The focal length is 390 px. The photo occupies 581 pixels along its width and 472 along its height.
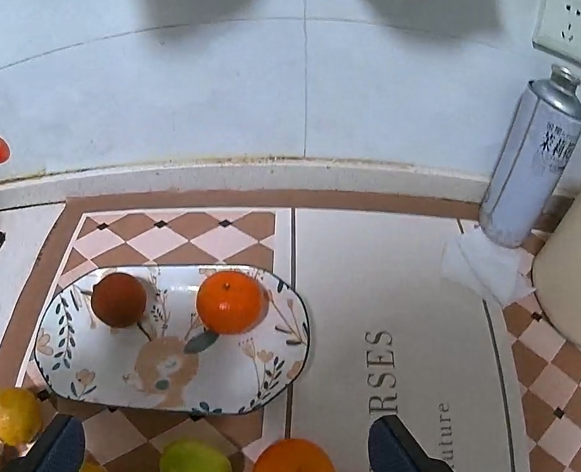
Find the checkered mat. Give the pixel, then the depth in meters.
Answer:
(165, 237), 0.469 meters

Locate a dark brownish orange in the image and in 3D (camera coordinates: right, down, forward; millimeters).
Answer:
[119,300], at (-162, 58, 343)

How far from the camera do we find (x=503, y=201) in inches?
17.55

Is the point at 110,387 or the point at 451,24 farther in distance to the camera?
the point at 451,24

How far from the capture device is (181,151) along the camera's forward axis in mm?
496

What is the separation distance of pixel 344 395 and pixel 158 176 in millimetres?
364

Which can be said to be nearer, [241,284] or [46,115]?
[241,284]

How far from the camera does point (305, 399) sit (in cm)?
33.5

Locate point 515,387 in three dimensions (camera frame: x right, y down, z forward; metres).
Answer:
(0.247, 0.143, 0.345)

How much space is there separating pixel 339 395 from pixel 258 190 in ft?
0.964

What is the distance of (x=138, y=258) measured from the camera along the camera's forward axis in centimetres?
44.6

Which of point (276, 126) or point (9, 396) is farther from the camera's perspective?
point (276, 126)

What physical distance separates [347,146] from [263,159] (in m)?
0.110

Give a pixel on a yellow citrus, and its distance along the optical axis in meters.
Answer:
(14,415), 0.257 meters

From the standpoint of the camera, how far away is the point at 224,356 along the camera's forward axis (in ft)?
1.161

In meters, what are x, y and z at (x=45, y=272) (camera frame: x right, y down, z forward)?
(-0.311, 0.036, 0.430)

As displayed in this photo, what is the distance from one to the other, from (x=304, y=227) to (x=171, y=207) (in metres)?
0.179

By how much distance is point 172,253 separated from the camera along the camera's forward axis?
0.451m

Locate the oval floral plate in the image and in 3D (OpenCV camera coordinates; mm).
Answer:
[76, 382], at (-206, 138, 320)

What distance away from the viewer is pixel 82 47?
1.213 feet

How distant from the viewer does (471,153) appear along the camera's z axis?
48.9 cm

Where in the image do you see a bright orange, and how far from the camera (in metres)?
[231,301], 0.344 metres
